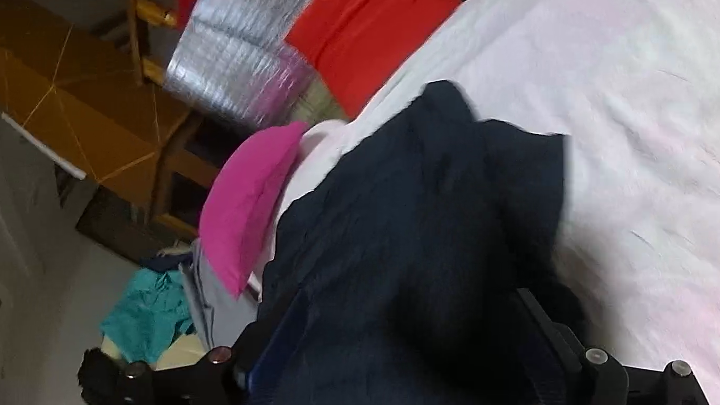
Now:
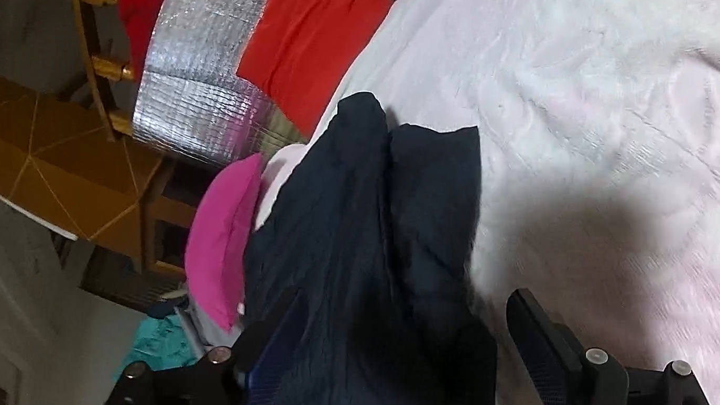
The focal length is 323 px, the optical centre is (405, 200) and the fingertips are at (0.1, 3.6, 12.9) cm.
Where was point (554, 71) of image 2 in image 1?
[644, 103]
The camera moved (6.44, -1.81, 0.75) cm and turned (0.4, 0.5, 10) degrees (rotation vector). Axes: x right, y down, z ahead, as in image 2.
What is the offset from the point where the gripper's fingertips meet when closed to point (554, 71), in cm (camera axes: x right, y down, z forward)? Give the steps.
Same point in image 1: (644, 103)
Lens distortion: too large to triangulate
Depth ≈ 17.7 cm
Right of the camera ≈ 9.4 cm
Down from the camera ≈ -8.2 cm
Offset = (right, down, depth) - fingertips = (9.4, -8.2, 17.7) - (0.1, 3.6, 12.9) = (9.3, -11.8, 4.8) cm
Between the fingers? no
